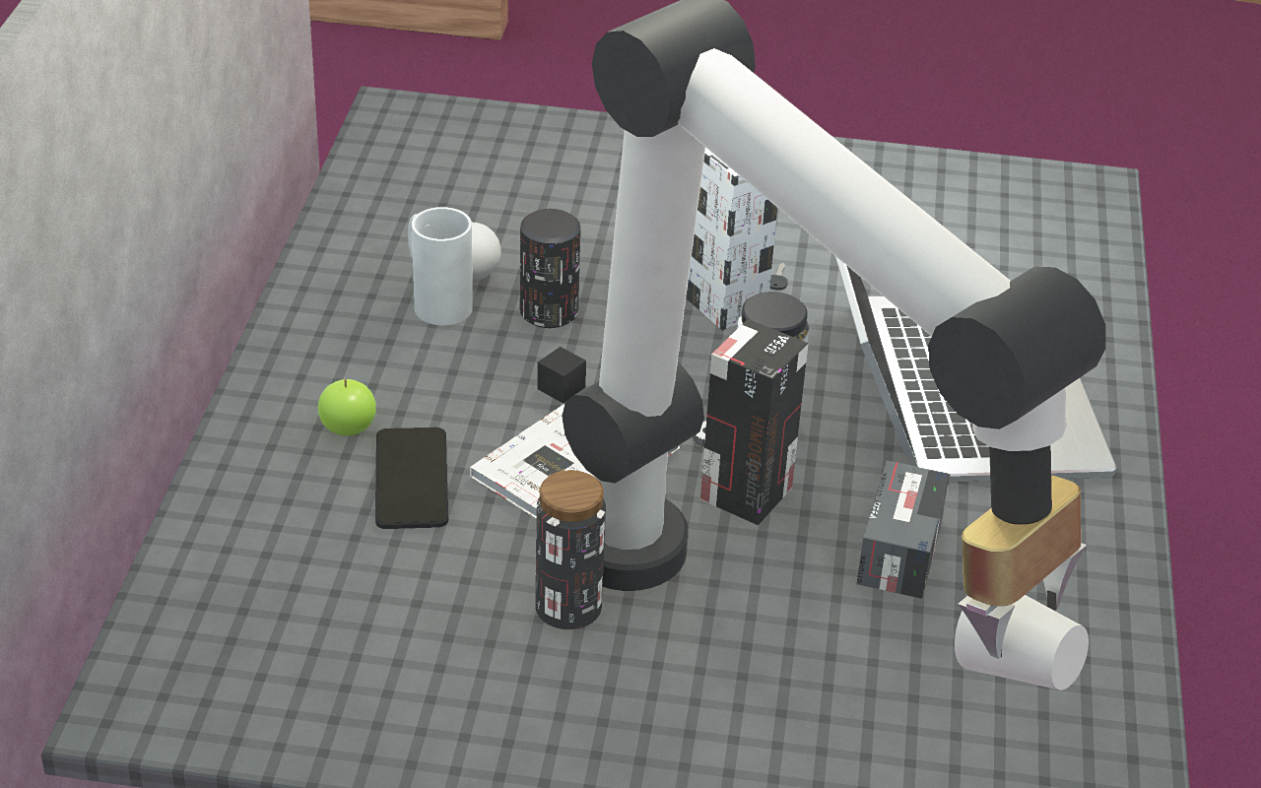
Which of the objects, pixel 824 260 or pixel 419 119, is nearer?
pixel 824 260

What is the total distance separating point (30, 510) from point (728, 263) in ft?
2.622

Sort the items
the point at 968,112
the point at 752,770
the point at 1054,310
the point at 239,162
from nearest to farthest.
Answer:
the point at 1054,310 → the point at 752,770 → the point at 239,162 → the point at 968,112

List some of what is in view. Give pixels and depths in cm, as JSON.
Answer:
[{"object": "box", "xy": [753, 421], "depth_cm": 205.9}, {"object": "mug", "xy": [441, 265], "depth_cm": 232.3}]

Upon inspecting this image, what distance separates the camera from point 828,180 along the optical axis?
162.7 centimetres

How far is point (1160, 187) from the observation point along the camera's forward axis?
3.862 meters

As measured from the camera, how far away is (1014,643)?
1.681 m

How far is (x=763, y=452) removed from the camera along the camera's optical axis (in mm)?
2073

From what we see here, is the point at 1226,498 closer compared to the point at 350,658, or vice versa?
the point at 350,658

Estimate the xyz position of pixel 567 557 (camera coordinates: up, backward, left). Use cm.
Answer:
(-14.9, -194.2, 5.7)

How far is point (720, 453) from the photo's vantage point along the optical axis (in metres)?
2.108

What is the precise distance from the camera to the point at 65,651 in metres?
2.093

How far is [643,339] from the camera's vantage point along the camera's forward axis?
1881 millimetres

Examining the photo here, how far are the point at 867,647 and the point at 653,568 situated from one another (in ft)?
0.709

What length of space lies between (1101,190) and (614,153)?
2.000ft

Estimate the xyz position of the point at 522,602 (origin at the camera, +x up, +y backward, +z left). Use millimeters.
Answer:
(-200, -2035, 103)

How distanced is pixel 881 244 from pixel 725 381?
47.0 cm

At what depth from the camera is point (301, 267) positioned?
2.451 m
